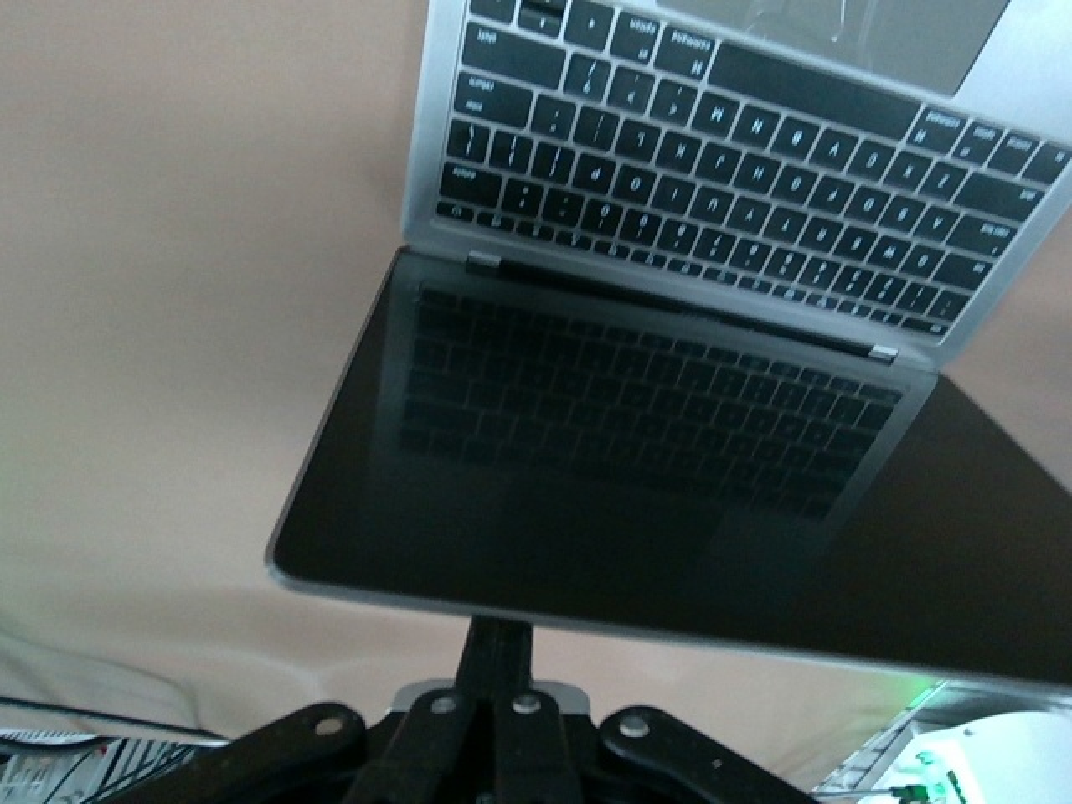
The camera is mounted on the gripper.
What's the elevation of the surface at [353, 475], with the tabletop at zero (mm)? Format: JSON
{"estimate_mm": 169}
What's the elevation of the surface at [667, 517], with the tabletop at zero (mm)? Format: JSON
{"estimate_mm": 166}
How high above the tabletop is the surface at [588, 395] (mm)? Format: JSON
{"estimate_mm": 105}
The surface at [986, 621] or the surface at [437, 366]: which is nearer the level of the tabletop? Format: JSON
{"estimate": "surface at [437, 366]"}
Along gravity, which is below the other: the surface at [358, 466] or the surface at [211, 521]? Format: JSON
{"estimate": "surface at [211, 521]"}
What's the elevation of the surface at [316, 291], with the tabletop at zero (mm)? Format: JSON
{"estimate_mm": 0}
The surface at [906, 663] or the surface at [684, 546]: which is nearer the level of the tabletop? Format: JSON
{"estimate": "surface at [684, 546]"}
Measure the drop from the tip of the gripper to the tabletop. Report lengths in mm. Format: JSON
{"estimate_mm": 204}
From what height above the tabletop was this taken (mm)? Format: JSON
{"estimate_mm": 299}
